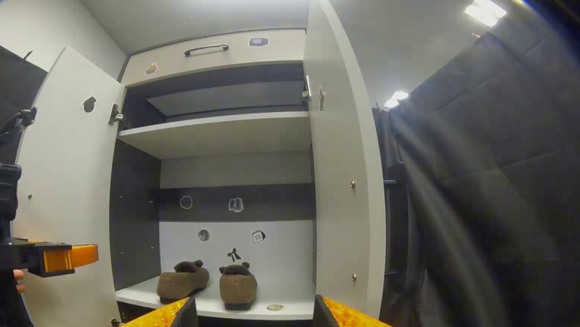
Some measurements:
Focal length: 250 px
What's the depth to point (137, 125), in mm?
602 mm

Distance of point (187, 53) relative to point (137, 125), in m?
0.280 m

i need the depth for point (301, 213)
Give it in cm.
71.8 cm

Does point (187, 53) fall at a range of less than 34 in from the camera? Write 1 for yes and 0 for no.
1

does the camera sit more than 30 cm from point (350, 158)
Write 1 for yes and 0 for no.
0

